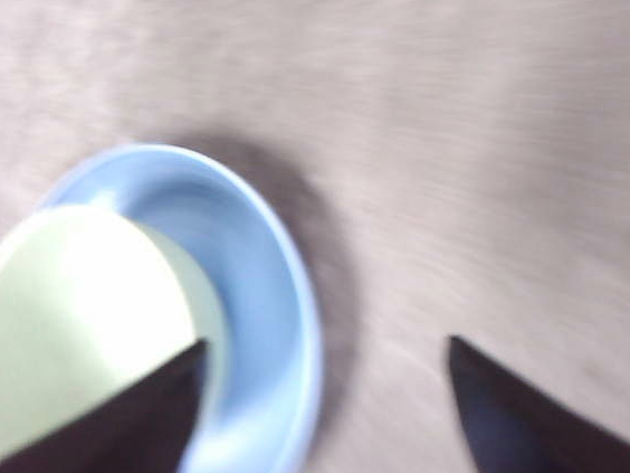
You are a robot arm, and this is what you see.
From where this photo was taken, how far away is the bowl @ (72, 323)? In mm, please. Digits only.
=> 266
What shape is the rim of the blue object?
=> Rounded, like an oval
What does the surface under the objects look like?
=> A plain greyish-beige surface
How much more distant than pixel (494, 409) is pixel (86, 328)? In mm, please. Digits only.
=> 175
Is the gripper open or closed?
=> Open
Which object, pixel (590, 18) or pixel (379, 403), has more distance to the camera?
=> pixel (379, 403)
